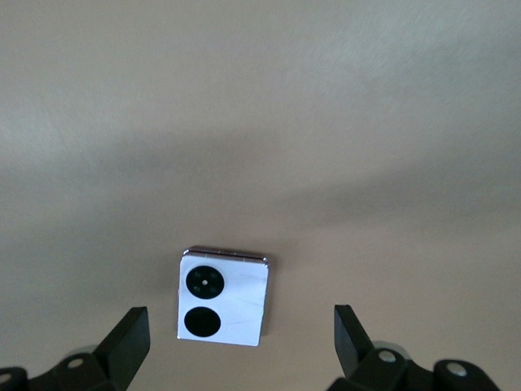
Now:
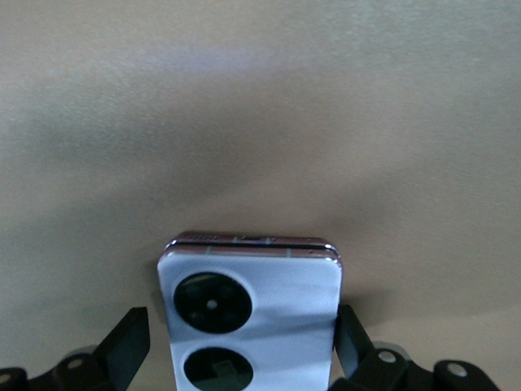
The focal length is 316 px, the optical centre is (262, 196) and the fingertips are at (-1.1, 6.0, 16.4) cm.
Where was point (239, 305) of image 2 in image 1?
[218, 284]
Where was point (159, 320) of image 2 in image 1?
[171, 295]
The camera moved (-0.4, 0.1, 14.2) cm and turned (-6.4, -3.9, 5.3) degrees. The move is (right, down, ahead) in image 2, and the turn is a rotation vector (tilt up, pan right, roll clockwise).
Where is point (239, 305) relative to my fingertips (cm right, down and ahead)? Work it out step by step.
Match in image 1: (218, 284)
Lens distortion: small
Corrected for the turn = (218, 284) rotated by (6.4, 3.9, -5.3) degrees = (247, 249)
Parallax in y = 249 - 305 = -56 px
Pixels from centre = 249 - 196 = 53 px
Depth = (focal length · move down - pixels from centre · move ahead) / parallax = (316 · 0.1 - 53 · 14.2) / (-56) = (31.6 - 752.6) / (-56) = -721 / (-56) = 12.9 cm
Right of the camera = (x - centre x) · depth / focal length = (239 - 262) · 12.9 / 316 = -0.9 cm
Down from the camera = (y - centre y) · depth / focal length = (305 - 196) · 12.9 / 316 = 4.4 cm
Offset = (right, down, depth) - fingertips = (-0.9, 4.4, 12.9) - (-1.1, 6.0, 16.4) = (0.2, -1.6, -3.5) cm
Would closing now pinch that exact spot? no
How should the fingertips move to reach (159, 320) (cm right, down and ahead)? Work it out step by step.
Match in image 1: (171, 295)
Lens distortion: small
Corrected for the turn = (171, 295) rotated by (6.4, 3.9, -5.3) degrees = (204, 263)
Parallax in y = 263 - 320 = -57 px
Pixels from centre = 263 - 196 = 67 px
Depth = (focal length · move down - pixels from centre · move ahead) / parallax = (316 · 0.1 - 67 · 14.2) / (-57) = (31.6 - 951.4) / (-57) = -919.8 / (-57) = 16.1 cm
Right of the camera = (x - centre x) · depth / focal length = (159 - 262) · 16.1 / 316 = -5.2 cm
Down from the camera = (y - centre y) · depth / focal length = (320 - 196) · 16.1 / 316 = 6.3 cm
Offset = (right, down, depth) - fingertips = (-5.2, 6.3, 16.1) - (-1.1, 6.0, 16.4) = (-4.1, 0.3, -0.3) cm
Would closing now pinch that exact spot? maybe
